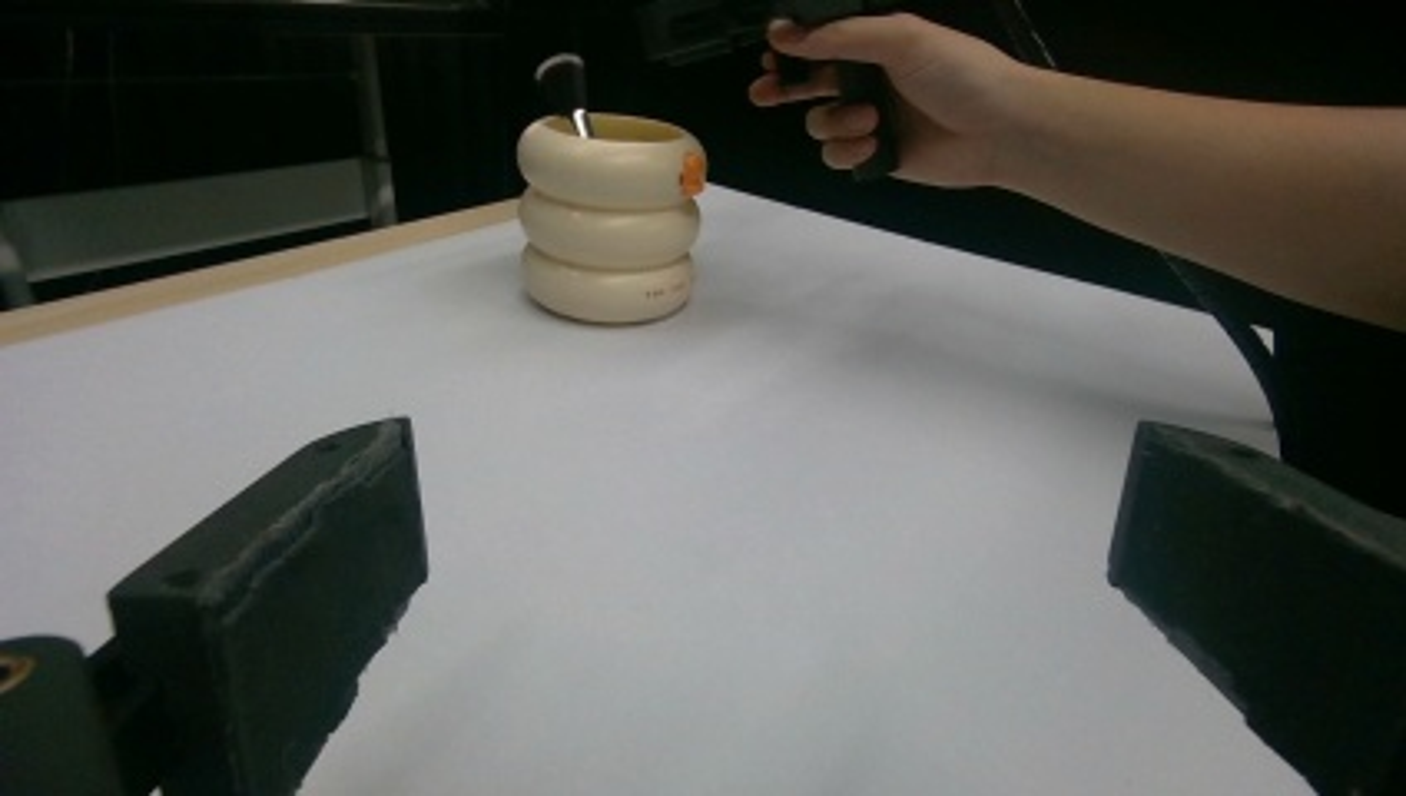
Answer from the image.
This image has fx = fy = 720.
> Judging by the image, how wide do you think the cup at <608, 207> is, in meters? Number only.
0.095
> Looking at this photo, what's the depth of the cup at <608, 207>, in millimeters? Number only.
366
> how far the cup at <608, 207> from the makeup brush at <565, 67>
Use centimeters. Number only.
9.2
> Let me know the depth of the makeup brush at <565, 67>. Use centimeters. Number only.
39.2
